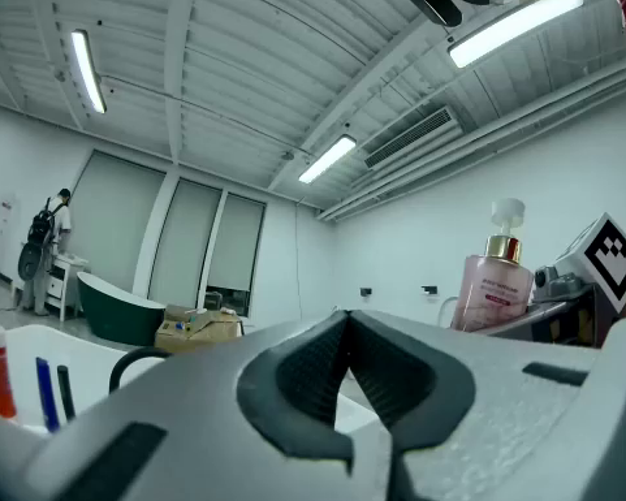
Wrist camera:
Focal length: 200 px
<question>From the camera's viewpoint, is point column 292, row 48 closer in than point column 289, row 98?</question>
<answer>yes</answer>
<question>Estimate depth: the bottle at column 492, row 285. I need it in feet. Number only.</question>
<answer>0.4</answer>
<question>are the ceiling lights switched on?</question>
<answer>yes, the ceiling lights are on.</answer>
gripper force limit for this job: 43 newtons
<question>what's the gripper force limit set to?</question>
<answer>43 newtons</answer>
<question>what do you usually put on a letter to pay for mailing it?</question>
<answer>a postage stamp</answer>
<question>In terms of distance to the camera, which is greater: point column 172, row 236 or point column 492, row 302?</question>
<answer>point column 172, row 236</answer>
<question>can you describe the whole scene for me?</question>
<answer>it's a big white room with a ribbed ceiling, long lights and tall windows with the shades down. a pink pump bottle is on the right, and a person with a backpack stands at the far left near a dark green bathtub. the gripper's dark fingers fill the bottom middle of the view.</answer>
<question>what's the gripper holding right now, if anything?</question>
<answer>nothing that i can see</answer>
